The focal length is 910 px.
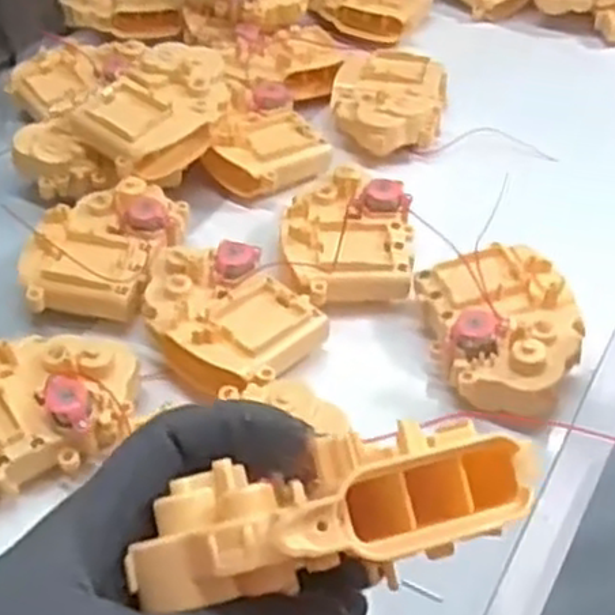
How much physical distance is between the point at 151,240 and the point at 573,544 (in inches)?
11.21

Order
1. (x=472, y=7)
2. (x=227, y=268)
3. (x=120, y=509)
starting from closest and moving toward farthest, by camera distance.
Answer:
(x=120, y=509) < (x=227, y=268) < (x=472, y=7)

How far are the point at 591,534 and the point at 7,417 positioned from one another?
0.826 feet

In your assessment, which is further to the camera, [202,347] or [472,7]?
[472,7]

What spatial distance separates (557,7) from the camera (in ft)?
2.272

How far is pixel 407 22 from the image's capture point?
0.683m

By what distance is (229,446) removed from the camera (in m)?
0.243

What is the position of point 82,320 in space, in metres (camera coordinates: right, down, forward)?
(-0.119, 0.007, 0.486)

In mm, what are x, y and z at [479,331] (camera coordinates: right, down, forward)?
(81, 11, 424)

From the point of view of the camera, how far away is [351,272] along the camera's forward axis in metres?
0.471

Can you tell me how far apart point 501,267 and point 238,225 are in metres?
0.160

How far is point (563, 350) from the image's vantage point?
42.5 cm

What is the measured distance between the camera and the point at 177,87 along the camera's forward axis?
0.551 metres

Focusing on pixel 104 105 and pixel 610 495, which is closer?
pixel 610 495

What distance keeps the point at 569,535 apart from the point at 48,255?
30.5 cm

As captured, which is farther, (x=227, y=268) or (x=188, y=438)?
(x=227, y=268)

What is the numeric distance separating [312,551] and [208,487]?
0.041 meters

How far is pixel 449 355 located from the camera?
1.410ft

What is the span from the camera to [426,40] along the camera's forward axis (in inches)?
27.30

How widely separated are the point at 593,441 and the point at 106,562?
183 mm

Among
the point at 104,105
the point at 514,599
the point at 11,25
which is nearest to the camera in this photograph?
the point at 514,599

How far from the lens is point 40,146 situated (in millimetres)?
541

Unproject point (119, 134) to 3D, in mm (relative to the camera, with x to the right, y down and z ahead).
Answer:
(-107, -98, 520)
